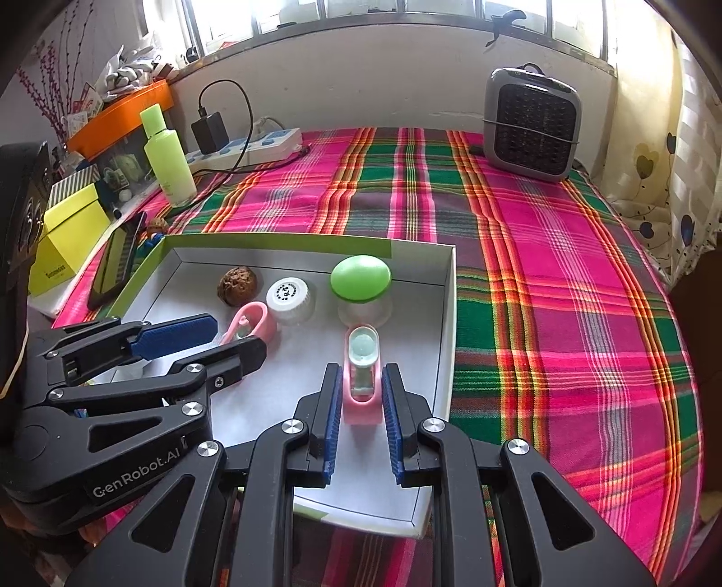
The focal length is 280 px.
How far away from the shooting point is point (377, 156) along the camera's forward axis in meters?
0.318

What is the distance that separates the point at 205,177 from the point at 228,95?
24.8cm

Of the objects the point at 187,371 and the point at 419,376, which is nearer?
the point at 187,371

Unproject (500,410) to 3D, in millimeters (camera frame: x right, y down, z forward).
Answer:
(75, 56, 125)

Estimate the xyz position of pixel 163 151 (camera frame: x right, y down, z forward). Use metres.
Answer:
(-0.250, -0.194, 0.249)

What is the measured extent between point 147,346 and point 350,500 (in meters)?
0.131

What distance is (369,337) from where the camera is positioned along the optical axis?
0.446 feet

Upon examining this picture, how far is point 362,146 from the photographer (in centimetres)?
34.2

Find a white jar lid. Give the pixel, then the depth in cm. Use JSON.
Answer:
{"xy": [288, 296], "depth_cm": 16.2}

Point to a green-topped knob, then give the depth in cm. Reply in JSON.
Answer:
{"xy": [359, 278], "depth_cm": 14.8}

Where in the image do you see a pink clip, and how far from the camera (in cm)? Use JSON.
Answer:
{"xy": [252, 323], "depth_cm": 16.3}

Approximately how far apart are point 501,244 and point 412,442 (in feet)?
0.589

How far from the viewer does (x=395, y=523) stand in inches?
3.82

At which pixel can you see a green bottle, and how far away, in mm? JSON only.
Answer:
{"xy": [168, 156], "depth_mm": 258}

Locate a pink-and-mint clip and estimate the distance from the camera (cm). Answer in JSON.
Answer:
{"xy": [362, 375], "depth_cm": 12.3}

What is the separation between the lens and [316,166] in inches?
12.36

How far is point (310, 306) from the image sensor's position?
16.9 cm

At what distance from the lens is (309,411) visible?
9.0 centimetres

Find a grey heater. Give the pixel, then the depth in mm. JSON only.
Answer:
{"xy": [532, 122], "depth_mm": 211}

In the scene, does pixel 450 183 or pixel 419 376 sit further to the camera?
pixel 450 183

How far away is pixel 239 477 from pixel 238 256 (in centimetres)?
17.5

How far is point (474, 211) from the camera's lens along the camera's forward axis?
0.753 ft

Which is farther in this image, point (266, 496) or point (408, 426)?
point (408, 426)
